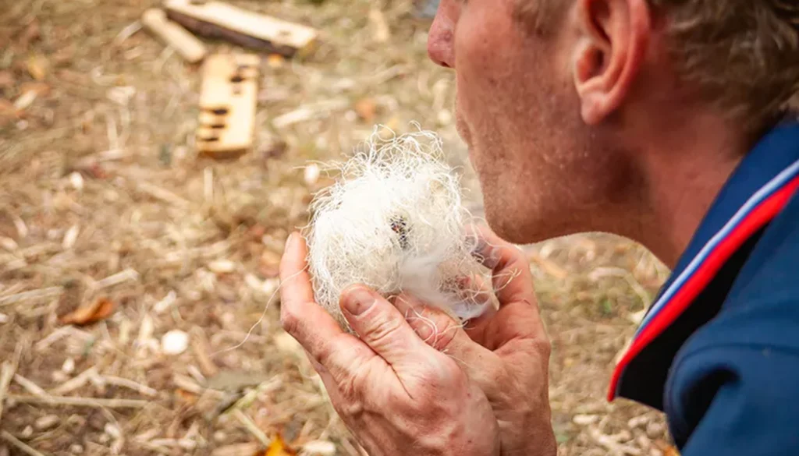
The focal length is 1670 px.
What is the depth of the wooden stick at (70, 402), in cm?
103.5
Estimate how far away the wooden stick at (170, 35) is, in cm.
157.2
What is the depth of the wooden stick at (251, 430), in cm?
103.1
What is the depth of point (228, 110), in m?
1.398
